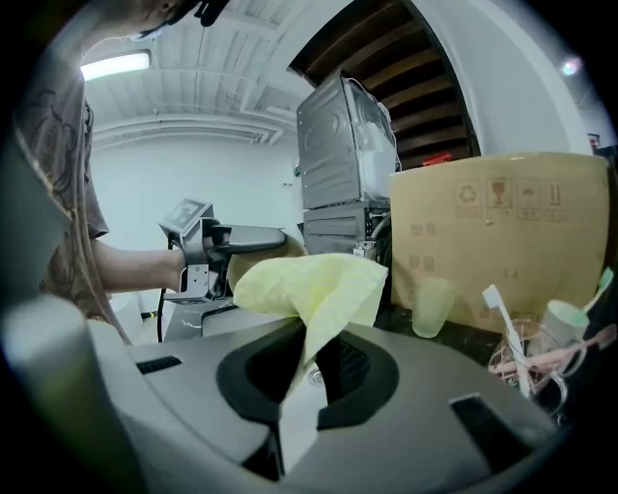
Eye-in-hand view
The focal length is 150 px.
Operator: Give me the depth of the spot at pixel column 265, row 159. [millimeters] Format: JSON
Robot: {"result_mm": 2236}
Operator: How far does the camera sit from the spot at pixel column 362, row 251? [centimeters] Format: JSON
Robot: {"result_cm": 31.7}
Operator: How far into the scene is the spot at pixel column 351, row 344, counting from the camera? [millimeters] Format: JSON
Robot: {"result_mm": 66}
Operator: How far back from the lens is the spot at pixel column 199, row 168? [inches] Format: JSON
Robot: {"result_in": 66.1}
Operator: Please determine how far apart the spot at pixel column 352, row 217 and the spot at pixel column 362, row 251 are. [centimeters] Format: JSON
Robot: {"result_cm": 41.4}
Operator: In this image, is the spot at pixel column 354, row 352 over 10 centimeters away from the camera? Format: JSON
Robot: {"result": false}
